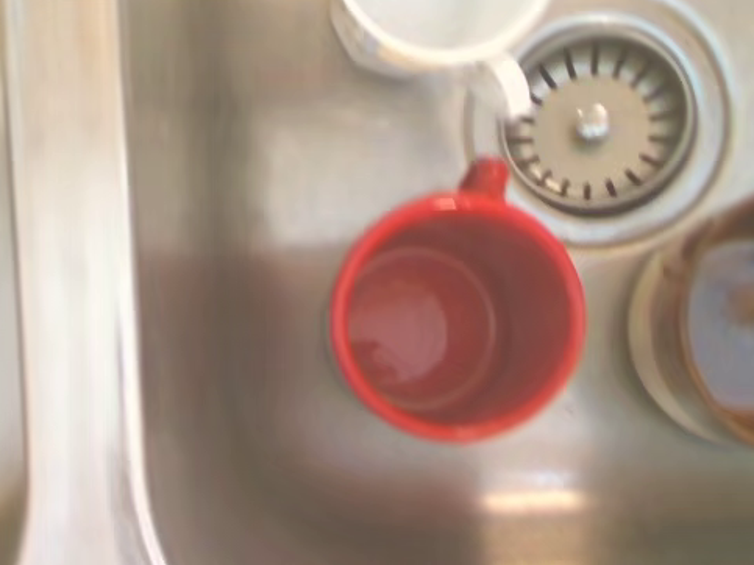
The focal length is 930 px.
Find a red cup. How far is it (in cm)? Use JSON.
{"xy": [459, 333], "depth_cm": 42.0}
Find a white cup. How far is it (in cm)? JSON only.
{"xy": [442, 11], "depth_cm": 40.0}
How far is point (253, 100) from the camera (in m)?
0.415
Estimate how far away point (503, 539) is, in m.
0.409
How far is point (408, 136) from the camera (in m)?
0.417
